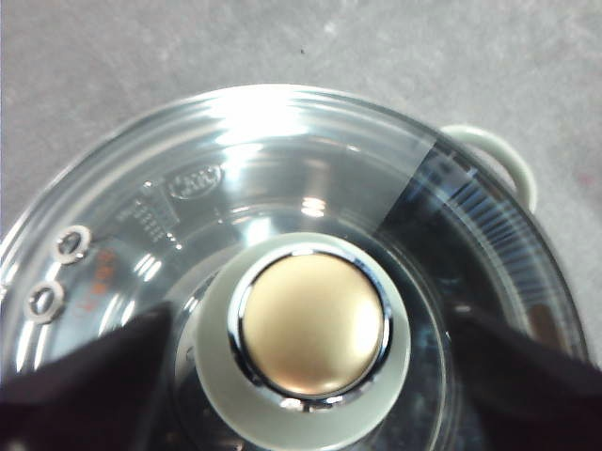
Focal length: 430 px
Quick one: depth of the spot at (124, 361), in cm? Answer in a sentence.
The distance between the lens and the spot at (124, 361) is 9.9 centimetres.

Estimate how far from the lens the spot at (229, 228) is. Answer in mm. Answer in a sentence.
From the lens, the spot at (229, 228) is about 219 millimetres away.

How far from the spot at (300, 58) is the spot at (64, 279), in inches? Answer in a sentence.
The distance of the spot at (64, 279) from the spot at (300, 58) is about 11.6 inches.

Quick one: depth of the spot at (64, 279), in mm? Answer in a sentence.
The distance between the lens and the spot at (64, 279) is 186 millimetres.

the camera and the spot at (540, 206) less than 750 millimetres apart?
Yes

